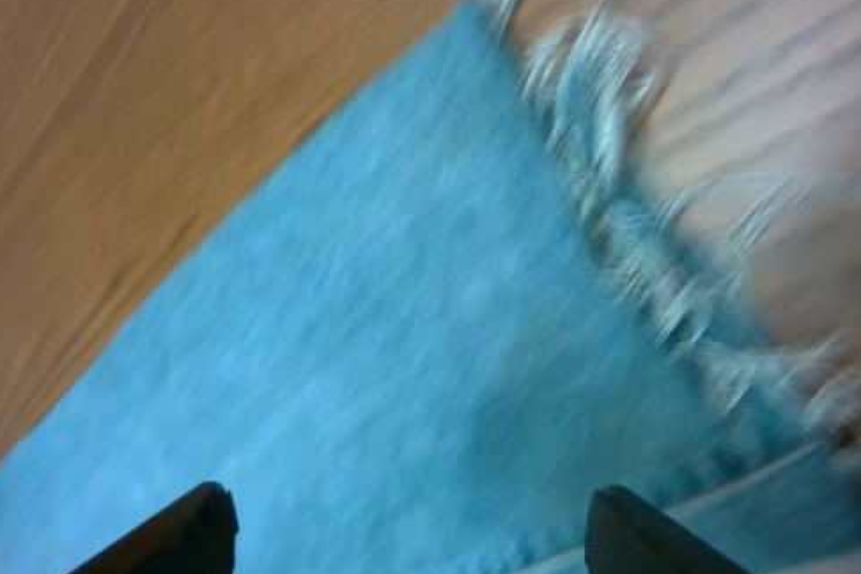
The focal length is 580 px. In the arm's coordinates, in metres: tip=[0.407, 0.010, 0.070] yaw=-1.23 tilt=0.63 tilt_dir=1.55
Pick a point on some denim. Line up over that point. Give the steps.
Denim: pixel (385, 362)
Where the gripper would land: (572, 380)
Gap right in the image ≈ -0.066 m
Gap up in the image ≈ -0.007 m, ignoring height (the point only appears above the landing spot because of the viewpoint)
Image right, in the arm's axes = (cos(yaw), sin(yaw)) = (cos(-1.23), sin(-1.23)) = (0.334, -0.942)
Image up, in the arm's axes = (-sin(yaw), cos(yaw)) = (0.942, 0.334)
Move = gap right * image right + gap up * image up = -0.066 * (0.334, -0.942) + (-0.007) * (0.942, 0.334) = (-0.029, 0.060) m
Goal = tip + move = (0.407, 0.010) + (-0.029, 0.060) = (0.378, 0.070) m
Length of the move = sqrt((-0.029)^2 + 0.060^2) = 0.067 m
Already lined up (within 0.02 m)? 0.067 >= 0.02, so no
